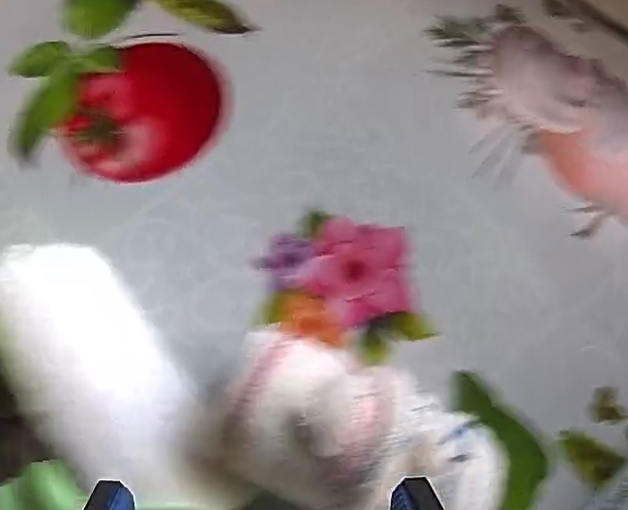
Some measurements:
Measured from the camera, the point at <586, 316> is 197mm away.
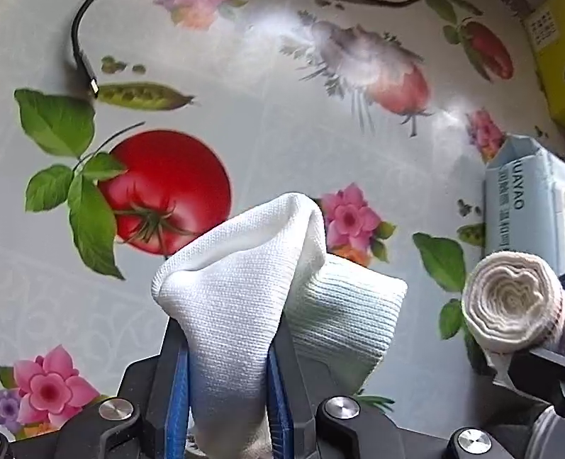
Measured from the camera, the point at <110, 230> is 199mm away.
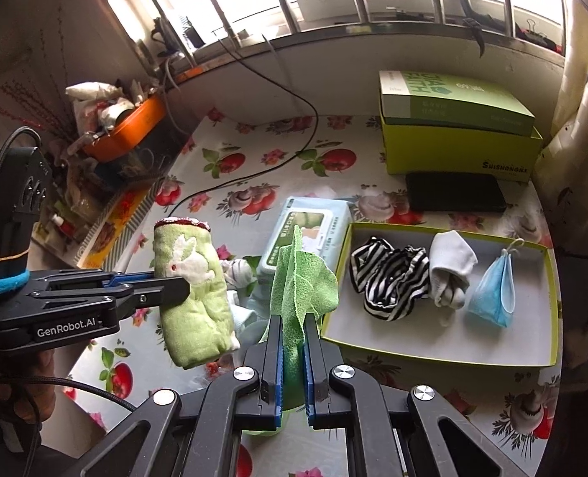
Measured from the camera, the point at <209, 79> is 530mm away.
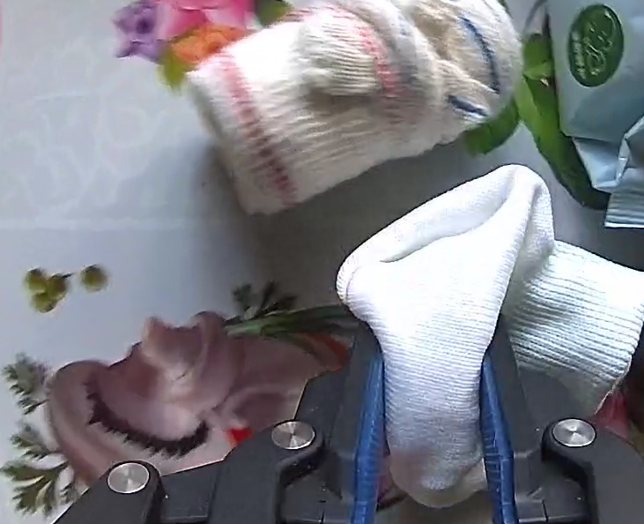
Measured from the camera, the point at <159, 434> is 142mm away.
